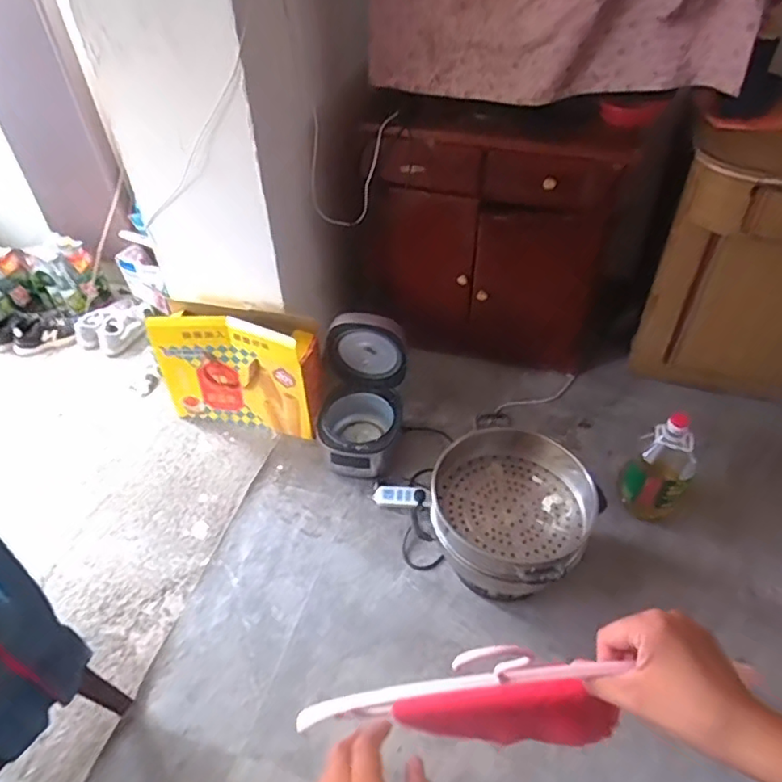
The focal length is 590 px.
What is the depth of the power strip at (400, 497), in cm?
168.6
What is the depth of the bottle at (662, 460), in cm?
158.1
